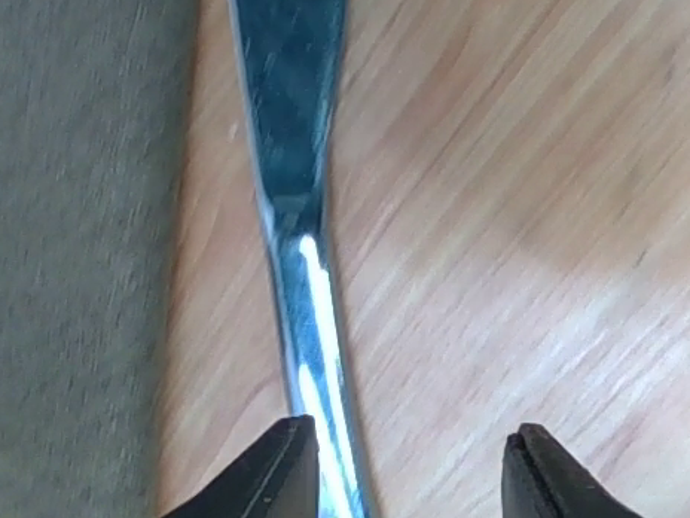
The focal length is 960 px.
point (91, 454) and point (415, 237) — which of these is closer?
point (415, 237)

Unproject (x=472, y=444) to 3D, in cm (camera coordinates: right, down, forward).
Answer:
(2.7, 3.9, 19.6)

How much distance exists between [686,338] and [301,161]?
7.9 centimetres

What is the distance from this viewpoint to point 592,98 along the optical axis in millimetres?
165

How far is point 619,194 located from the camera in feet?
0.56

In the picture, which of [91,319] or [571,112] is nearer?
[571,112]

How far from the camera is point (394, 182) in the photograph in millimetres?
179

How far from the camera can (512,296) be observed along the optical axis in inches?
7.16

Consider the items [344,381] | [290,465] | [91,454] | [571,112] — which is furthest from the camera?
[91,454]

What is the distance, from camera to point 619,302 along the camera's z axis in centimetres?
17.7

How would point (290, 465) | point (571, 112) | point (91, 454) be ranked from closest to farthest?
point (290, 465), point (571, 112), point (91, 454)

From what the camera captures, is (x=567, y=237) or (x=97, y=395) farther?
(x=97, y=395)

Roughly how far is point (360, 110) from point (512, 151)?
2.8cm

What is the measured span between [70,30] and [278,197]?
4.8 centimetres

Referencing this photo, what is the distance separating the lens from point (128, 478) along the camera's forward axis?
220 mm

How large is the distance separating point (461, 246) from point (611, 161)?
0.104 feet

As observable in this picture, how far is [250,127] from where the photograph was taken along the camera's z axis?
181 mm

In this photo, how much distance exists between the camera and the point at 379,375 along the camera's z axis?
195 millimetres

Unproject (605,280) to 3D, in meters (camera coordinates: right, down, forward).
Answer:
(0.049, 0.004, 0.176)

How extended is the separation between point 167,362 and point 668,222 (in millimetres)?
107

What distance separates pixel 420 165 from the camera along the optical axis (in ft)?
0.58

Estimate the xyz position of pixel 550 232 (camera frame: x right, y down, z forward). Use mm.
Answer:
(38, -5, 175)

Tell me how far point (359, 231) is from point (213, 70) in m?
0.04
